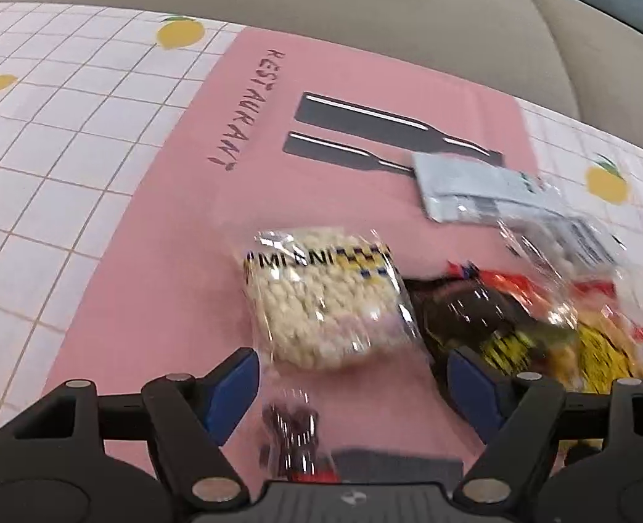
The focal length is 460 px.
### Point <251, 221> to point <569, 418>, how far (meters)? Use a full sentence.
The distance separating point <251, 221> and point <569, 418> is roughly 0.222 meters.

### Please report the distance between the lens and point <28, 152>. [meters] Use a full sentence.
Along the camera's viewing axis, point <28, 152> is 0.277 meters out.

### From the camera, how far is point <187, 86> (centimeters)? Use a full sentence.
Looking through the camera, point <187, 86> is about 34.6 centimeters away.

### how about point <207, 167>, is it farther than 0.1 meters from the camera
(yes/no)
Yes.

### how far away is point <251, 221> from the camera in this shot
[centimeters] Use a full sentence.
From the lens, point <251, 221> is about 27.7 centimeters away.

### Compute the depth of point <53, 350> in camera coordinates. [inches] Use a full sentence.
Relative to the camera, point <53, 350> sits at a depth of 8.1 inches.

